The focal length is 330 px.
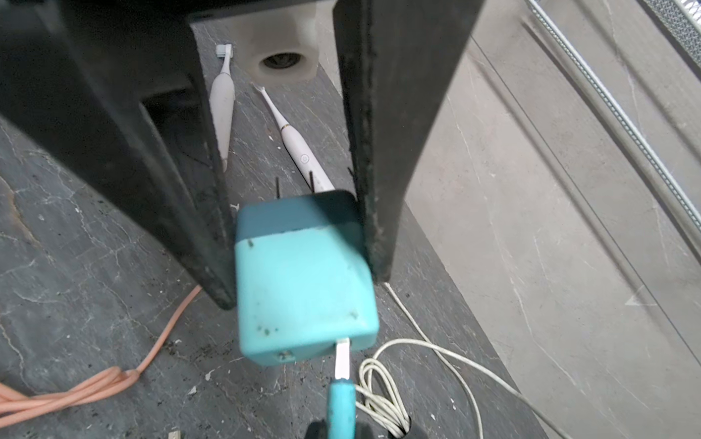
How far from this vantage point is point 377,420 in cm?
28.1

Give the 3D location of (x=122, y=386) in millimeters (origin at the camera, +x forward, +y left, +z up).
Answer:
(149, 108, -74)

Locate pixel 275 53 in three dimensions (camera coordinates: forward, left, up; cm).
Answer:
(15.7, 3.5, 7.0)

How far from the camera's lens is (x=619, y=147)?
0.478 meters

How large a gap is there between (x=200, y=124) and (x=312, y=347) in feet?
0.231

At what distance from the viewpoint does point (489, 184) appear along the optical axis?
564 mm

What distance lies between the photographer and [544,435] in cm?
52.7

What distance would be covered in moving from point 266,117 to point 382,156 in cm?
38.1

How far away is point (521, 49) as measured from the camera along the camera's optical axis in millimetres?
523

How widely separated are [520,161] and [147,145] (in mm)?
569

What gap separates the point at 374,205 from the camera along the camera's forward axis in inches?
3.11

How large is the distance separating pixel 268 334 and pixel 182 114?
0.215ft

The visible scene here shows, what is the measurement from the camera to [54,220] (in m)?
0.192

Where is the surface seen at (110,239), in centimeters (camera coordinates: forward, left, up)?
(20.9, 15.4, -1.2)

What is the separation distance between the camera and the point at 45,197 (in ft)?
0.642

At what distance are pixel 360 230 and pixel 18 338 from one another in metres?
0.179

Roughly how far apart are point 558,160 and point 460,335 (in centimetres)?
28.5

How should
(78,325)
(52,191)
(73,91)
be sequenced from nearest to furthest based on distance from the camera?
(73,91) < (78,325) < (52,191)

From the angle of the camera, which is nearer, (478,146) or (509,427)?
(509,427)

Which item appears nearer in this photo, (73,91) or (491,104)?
(73,91)

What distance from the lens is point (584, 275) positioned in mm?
511

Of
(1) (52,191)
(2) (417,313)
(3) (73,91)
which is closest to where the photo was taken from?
(3) (73,91)

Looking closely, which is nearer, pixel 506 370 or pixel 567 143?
pixel 567 143
